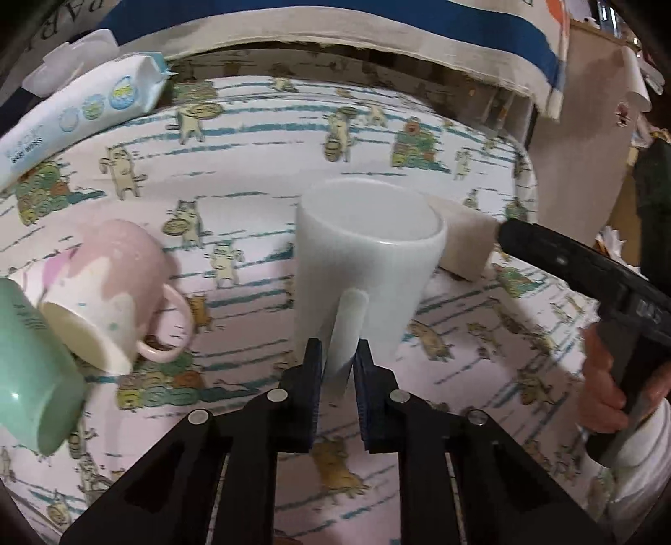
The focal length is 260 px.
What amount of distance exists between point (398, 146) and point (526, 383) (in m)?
0.27

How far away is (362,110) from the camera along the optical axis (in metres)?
0.21

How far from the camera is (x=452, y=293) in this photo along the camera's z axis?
0.25m

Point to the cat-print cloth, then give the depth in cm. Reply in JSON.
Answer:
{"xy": [260, 218], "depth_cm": 23.9}

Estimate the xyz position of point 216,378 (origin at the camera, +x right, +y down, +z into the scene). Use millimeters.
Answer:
(-80, 67, 153)

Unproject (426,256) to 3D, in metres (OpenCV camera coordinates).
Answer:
(0.038, -0.010, 0.102)

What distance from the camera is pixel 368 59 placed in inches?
11.81

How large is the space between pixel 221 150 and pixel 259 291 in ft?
0.41

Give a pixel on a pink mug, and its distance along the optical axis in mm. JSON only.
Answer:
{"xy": [113, 289], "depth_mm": 113}

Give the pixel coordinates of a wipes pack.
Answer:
(84, 122)

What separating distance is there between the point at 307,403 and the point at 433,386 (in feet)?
0.41

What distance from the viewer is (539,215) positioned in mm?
369

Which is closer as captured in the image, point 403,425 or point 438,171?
point 403,425

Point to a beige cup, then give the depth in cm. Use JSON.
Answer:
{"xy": [466, 239], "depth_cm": 22.8}

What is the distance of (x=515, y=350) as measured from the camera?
0.19m

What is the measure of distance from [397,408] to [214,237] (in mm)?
222

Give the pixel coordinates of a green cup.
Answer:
(29,369)

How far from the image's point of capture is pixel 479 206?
1.222ft

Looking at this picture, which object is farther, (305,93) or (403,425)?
(305,93)

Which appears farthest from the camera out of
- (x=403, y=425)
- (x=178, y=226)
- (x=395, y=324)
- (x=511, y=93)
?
(x=511, y=93)

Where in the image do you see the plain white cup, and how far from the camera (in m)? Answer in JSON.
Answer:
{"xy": [369, 256], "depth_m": 0.097}

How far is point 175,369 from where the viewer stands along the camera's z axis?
0.493 feet

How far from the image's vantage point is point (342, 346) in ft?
0.37
